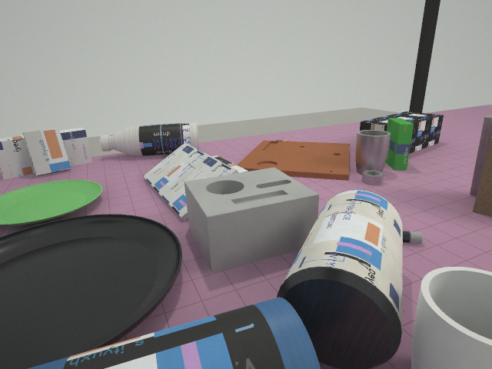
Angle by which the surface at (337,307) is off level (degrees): 90
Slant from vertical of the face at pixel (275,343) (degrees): 65
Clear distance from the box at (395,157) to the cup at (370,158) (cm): 1.7
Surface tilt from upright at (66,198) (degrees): 90
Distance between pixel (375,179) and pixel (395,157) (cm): 8.2
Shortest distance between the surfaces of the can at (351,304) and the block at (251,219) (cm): 1.0
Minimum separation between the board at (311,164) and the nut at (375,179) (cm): 1.8
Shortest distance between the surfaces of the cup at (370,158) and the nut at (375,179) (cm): 1.1
